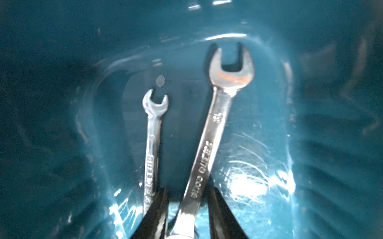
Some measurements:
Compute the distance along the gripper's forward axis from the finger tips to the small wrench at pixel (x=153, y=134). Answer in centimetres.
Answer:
About 1.4 cm.
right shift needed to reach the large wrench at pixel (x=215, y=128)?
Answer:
Yes.
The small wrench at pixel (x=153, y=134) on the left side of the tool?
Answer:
Yes.
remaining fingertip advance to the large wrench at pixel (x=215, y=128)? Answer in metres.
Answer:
About 0.012 m.
